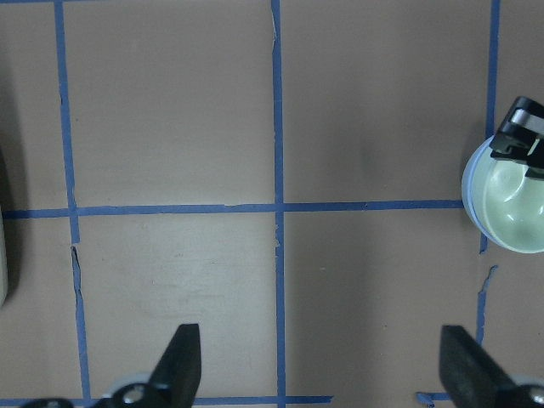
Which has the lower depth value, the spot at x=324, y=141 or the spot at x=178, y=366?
Pretty sure it's the spot at x=178, y=366.

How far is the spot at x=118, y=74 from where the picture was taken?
It's roughly 0.445 m from the lens.

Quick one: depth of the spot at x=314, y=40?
The depth is 0.438 m.

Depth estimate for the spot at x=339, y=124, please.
Looks like 0.449 m.

